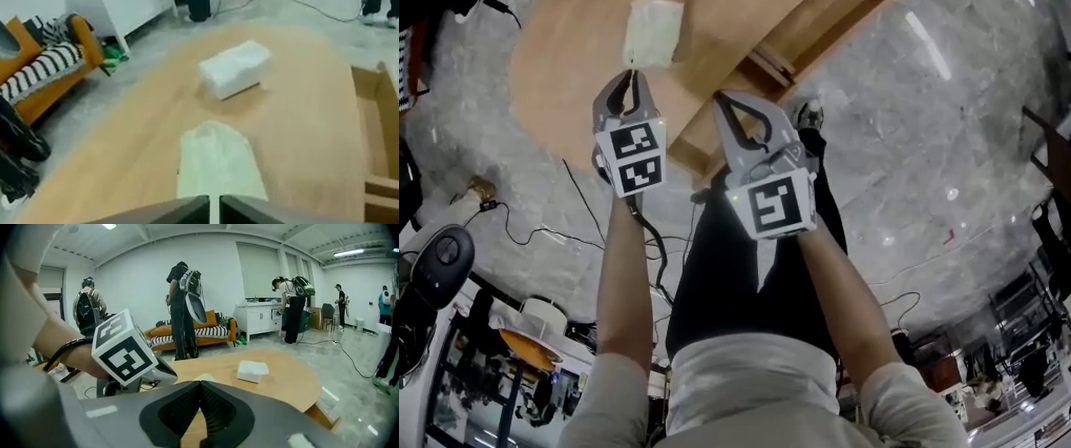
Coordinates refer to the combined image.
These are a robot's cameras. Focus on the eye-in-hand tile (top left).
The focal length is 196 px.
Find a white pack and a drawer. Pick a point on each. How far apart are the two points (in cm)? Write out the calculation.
White pack: pixel (233, 69), depth ≈ 35.2 cm
Drawer: pixel (389, 137), depth ≈ 33.9 cm
Difference in the image plane ≈ 37.3 cm
Depth difference = 35.2 - 33.9 = 1.3 cm
Total distance = √(difference in the image plane² + depth difference²) = √(37.3² + 1.3²) = 37.3 cm
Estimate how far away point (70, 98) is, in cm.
135.2
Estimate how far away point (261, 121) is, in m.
0.326
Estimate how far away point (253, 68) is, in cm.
35.6
